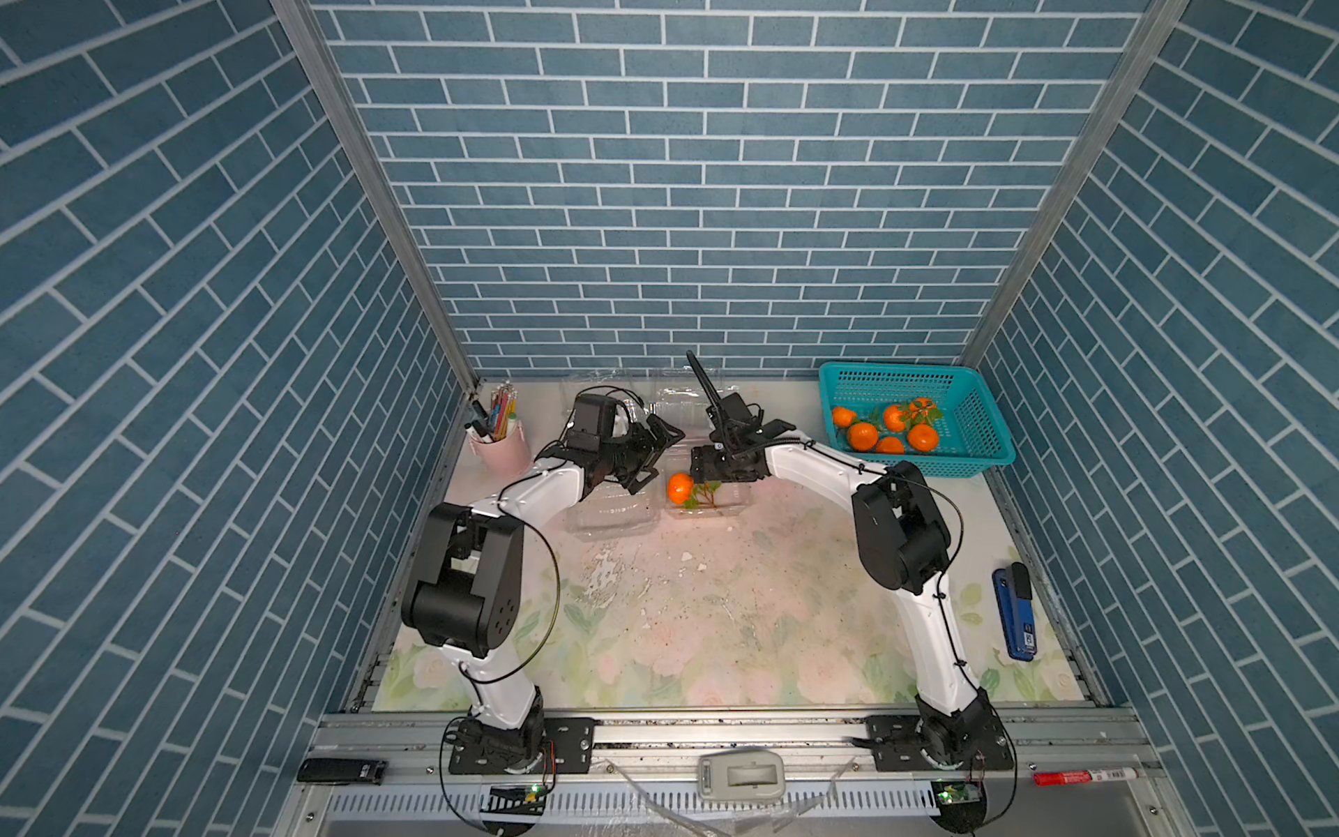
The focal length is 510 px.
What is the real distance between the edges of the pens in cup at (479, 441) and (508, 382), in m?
0.131
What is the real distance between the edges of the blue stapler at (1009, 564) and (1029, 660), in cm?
14.9
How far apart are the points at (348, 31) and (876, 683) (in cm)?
125.9
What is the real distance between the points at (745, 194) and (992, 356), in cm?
68.0
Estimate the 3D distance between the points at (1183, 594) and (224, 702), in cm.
123.2
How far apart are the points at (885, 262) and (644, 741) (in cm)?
95.8
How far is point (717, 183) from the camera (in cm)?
90.6
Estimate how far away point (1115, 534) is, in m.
0.809
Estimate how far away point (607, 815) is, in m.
0.701
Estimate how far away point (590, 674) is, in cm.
82.0
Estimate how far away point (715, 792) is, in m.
0.690
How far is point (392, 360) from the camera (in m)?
0.972
